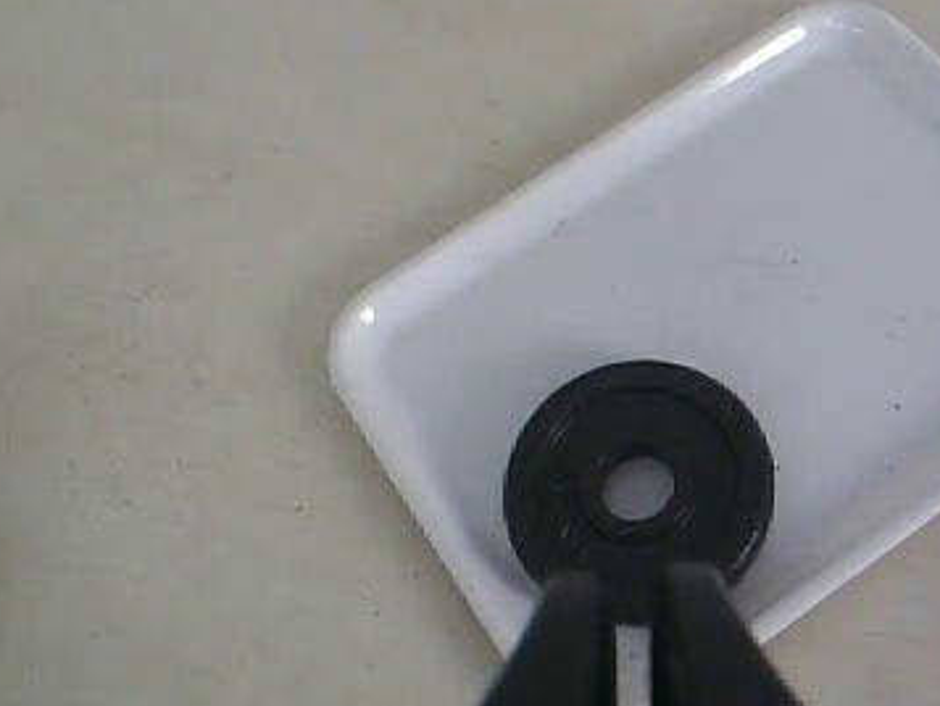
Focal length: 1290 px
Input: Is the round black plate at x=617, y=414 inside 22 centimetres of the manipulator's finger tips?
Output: No
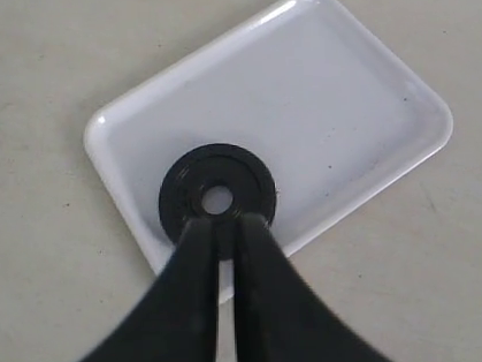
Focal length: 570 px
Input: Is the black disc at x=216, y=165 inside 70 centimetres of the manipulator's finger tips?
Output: Yes
